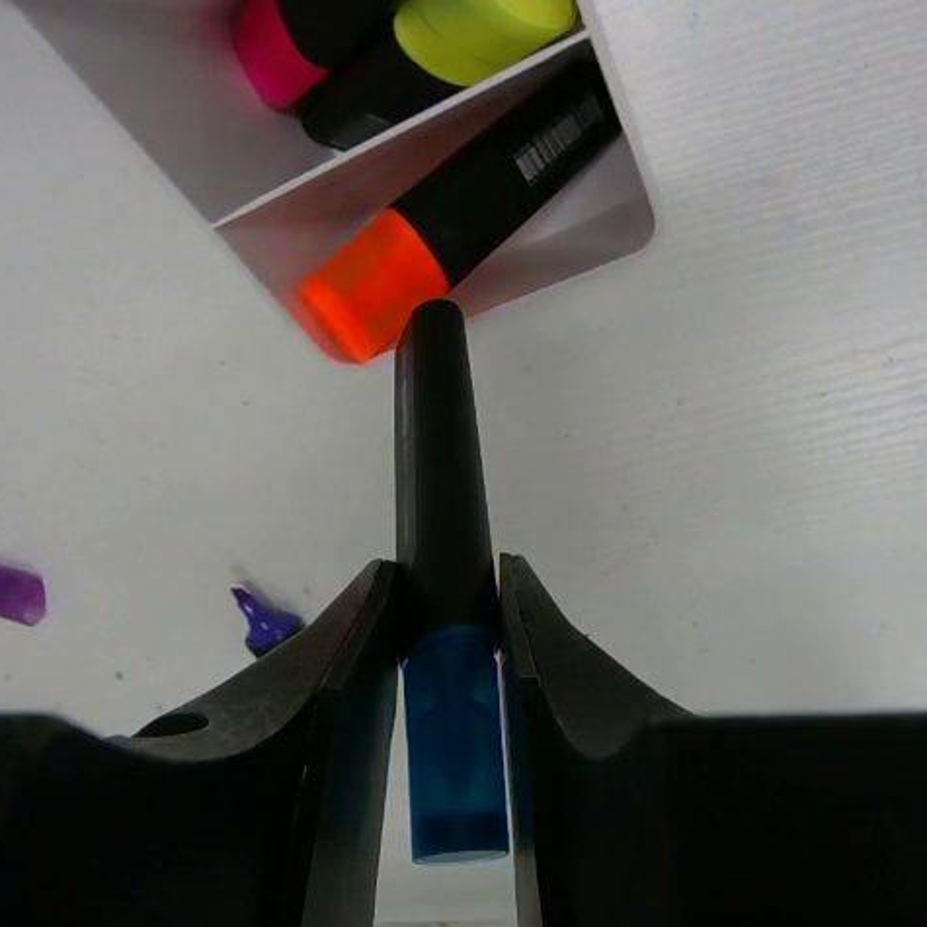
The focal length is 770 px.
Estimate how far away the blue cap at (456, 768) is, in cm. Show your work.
True size ~ 3.5 cm
Endpoints: (449, 627), (462, 861)
Apparent size = sqrt((462 - 449)**2 + (861 - 627)**2) = 234 px
Depth = focal length * true size / apparent size = 770 * 3.5 / 234 = 11.5 cm
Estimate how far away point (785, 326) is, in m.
0.254
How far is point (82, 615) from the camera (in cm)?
37.5
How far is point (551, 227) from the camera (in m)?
0.248
